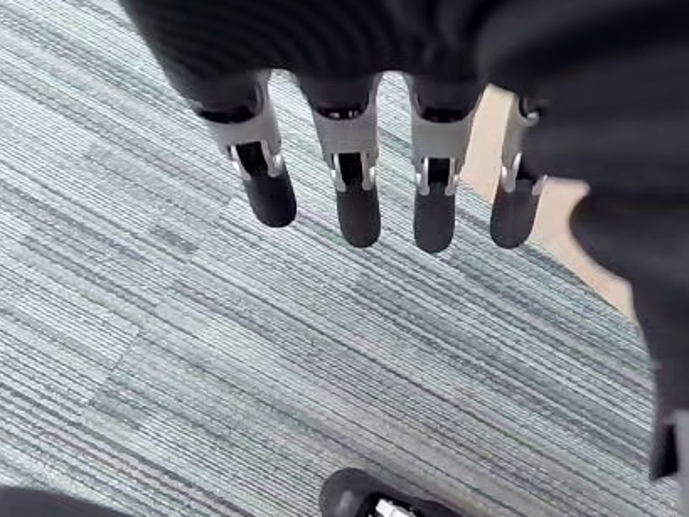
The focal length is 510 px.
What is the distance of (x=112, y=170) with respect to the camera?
569 mm

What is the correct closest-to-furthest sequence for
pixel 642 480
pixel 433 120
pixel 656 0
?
pixel 656 0 < pixel 433 120 < pixel 642 480

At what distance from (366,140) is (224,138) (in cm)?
3.9

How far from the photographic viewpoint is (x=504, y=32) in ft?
0.154

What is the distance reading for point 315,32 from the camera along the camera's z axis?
66 mm

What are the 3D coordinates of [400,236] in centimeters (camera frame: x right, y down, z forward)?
(6.1, -2.3, 54.6)

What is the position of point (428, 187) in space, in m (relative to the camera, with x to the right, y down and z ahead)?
(0.027, -0.022, 0.164)

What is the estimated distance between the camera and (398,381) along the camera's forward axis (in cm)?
49.6

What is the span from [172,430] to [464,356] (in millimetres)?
286

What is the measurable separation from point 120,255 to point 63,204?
0.074m

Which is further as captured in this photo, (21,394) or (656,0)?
(21,394)

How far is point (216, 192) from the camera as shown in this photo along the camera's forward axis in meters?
0.562

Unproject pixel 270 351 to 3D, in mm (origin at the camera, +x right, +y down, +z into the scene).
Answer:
(-71, 91, 508)

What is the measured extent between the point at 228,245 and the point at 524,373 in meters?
0.330

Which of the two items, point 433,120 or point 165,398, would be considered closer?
point 433,120

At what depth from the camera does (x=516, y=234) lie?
16.0 centimetres

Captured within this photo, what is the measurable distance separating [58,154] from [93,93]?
0.241 feet

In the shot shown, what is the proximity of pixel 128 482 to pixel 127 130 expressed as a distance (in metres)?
0.347

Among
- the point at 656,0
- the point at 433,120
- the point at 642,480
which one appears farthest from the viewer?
the point at 642,480

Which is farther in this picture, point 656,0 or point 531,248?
point 531,248

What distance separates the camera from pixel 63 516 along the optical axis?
0.214 feet

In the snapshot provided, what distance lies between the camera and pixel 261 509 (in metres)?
0.456

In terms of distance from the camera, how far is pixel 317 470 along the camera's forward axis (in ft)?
1.538
